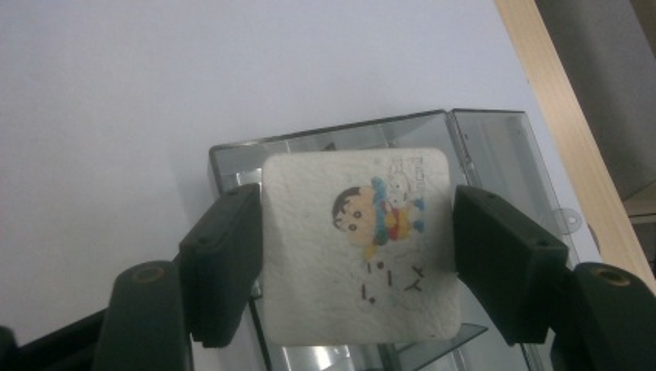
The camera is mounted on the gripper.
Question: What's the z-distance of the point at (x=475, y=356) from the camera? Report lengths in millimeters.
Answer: 207 millimeters

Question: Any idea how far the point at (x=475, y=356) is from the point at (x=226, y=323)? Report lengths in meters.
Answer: 0.196 meters

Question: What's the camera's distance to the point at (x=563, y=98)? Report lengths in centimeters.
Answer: 33.7 centimeters

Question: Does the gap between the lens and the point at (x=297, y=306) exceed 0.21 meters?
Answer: no

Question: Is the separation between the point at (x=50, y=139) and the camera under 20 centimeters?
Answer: yes

